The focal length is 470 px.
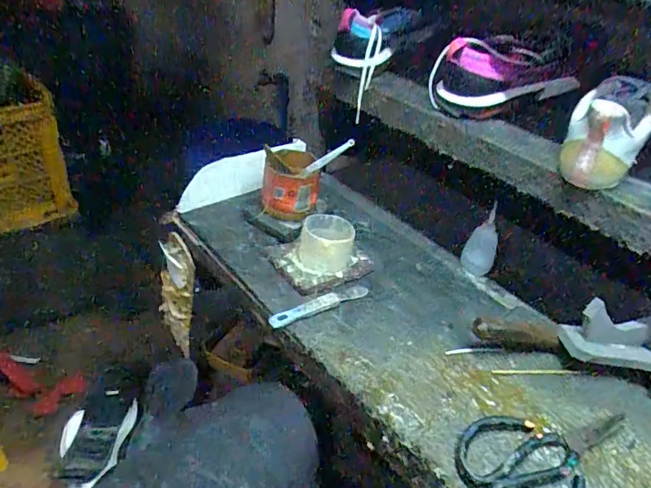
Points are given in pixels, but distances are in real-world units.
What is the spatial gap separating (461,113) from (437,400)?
1.105 ft

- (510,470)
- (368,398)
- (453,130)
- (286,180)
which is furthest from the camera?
(286,180)

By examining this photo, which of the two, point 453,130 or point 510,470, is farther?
point 453,130

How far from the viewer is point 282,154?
68.6 cm

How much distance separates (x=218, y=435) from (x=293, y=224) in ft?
0.999

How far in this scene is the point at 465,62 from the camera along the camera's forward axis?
0.536m

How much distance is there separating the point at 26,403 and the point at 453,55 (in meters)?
1.016

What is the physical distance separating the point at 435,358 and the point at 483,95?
0.311 m

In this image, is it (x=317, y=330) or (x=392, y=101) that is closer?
(x=317, y=330)

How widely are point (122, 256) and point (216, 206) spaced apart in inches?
6.58

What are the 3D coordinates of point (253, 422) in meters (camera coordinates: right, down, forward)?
(-0.077, 0.191, 0.505)

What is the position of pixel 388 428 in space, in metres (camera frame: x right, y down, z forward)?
(0.060, 0.177, 0.455)

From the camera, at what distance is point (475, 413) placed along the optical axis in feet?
1.528

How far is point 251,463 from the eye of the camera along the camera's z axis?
0.474 metres

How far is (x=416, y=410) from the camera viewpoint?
465mm

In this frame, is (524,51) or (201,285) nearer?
(524,51)

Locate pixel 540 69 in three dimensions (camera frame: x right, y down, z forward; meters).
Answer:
(0.255, -0.207, 0.562)

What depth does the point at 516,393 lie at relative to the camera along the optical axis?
19.21 inches

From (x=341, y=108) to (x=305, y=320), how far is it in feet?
1.195

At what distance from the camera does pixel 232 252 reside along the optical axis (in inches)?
26.63

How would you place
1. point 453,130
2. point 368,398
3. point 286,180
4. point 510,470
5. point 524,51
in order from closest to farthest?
1. point 510,470
2. point 368,398
3. point 524,51
4. point 453,130
5. point 286,180

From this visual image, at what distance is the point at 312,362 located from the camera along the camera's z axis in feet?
1.721

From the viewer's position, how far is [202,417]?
1.671 feet
